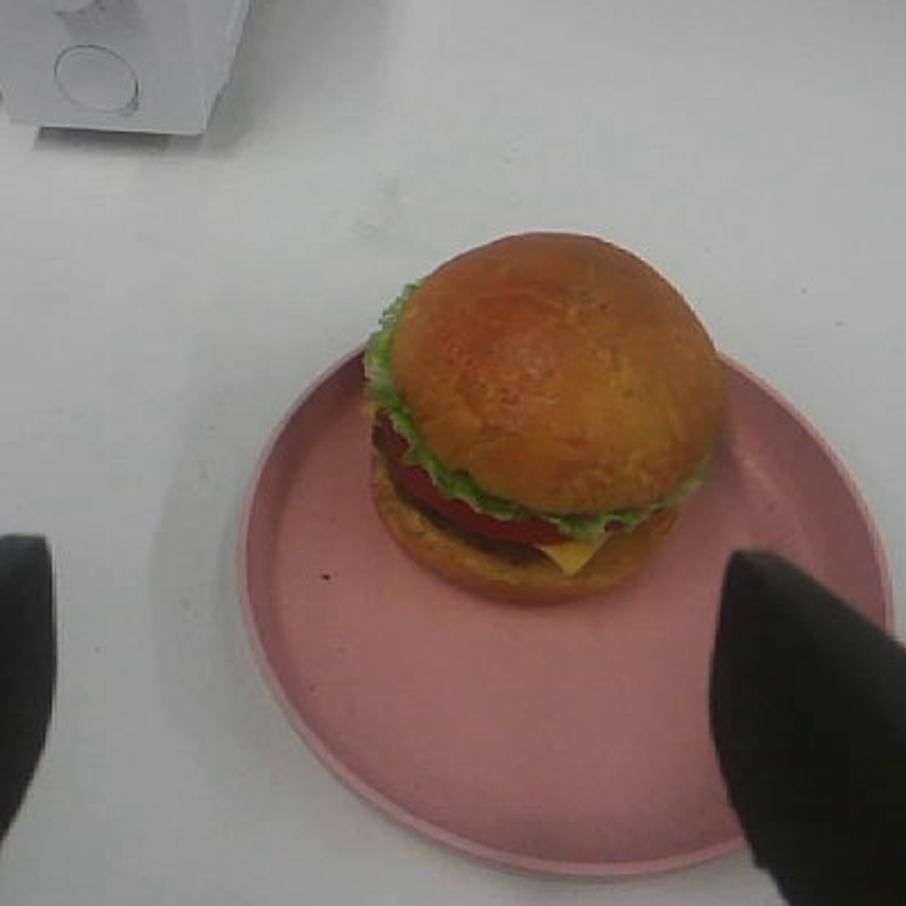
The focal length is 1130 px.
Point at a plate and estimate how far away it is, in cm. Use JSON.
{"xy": [556, 734], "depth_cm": 34.5}
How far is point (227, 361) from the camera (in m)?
0.445
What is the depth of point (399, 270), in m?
0.479
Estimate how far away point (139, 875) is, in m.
0.319
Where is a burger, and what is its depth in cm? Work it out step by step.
Pixel: (544, 415)
Endpoints: (534, 237), (558, 601)
Size in pixels = sqrt((558 - 534)^2 + (601 - 237)^2) = 365 px
Actual size ≈ 11.7 cm
Distance = focal length * actual size / size in pixels = 1130 * 11.7 / 365 = 36.2 cm
